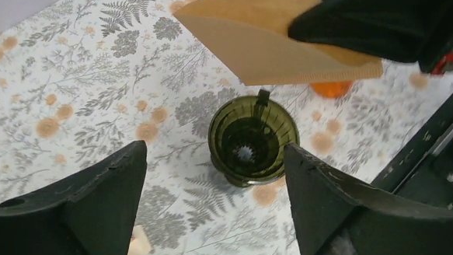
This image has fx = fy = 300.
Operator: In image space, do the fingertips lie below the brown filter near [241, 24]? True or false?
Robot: true
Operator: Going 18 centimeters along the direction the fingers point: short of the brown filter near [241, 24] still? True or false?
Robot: false
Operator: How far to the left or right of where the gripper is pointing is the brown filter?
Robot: right by 1.6 centimeters
